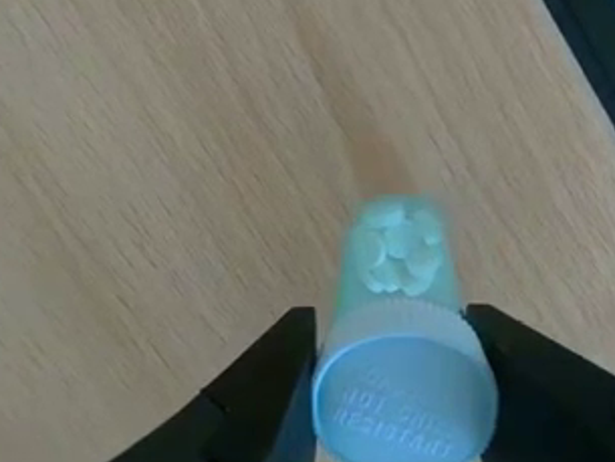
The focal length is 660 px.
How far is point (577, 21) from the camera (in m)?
0.643
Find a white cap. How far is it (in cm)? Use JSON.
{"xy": [402, 384], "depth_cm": 8.6}
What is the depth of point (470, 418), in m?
0.086
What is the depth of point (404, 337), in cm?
8.5
